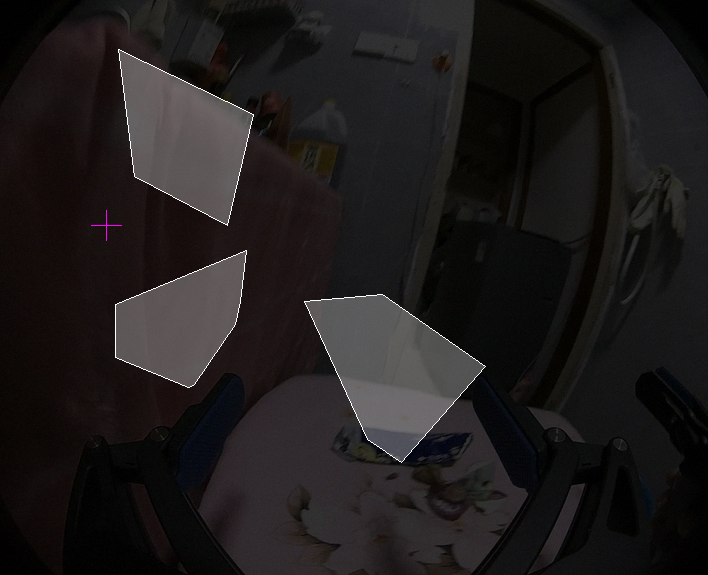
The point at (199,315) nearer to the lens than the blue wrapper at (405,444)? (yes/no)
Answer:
Yes
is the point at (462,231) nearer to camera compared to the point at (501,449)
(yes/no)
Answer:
No
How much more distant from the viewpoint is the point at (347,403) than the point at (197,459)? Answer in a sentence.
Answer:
The point at (347,403) is farther by 22.8 cm.
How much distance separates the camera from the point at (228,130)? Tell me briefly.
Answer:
Roughly 10.0 cm from the viewpoint.
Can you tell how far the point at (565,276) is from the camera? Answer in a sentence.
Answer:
I'd say 104.4 cm.
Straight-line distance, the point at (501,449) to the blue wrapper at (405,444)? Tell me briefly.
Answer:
Somewhere around 19.1 cm.
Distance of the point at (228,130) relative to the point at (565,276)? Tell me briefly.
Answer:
Roughly 144.9 cm.
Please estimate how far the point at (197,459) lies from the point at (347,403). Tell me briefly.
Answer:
Roughly 24.1 cm in a straight line.
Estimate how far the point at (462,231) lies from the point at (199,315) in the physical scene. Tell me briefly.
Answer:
Somewhere around 141.9 cm.
